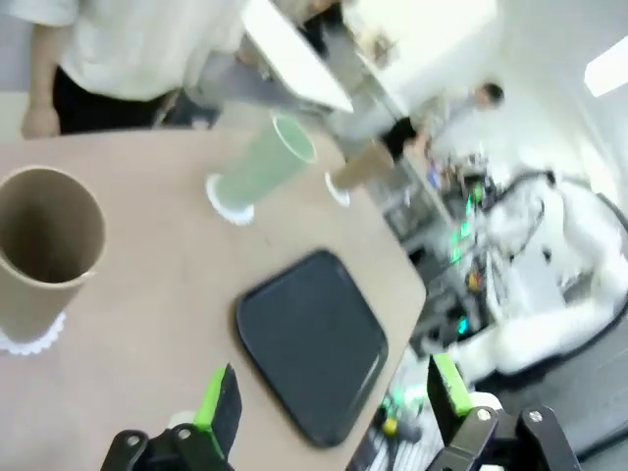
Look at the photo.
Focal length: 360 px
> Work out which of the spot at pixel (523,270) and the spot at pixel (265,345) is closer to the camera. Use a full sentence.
Depth-wise, of the spot at pixel (523,270) and the spot at pixel (265,345), the nearer is the spot at pixel (265,345).
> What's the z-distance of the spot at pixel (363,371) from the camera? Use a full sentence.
Along the camera's viewing axis, the spot at pixel (363,371) is 62.6 centimeters out.
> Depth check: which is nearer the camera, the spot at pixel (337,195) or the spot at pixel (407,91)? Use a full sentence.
Comparing how far the spot at pixel (337,195) and the spot at pixel (407,91) are from the camera, the nearer is the spot at pixel (337,195).
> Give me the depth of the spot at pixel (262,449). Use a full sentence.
Measured from the camera, the spot at pixel (262,449) is 38.4 centimeters away.
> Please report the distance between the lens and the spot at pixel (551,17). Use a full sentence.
The distance between the lens and the spot at pixel (551,17) is 237.6 centimeters.
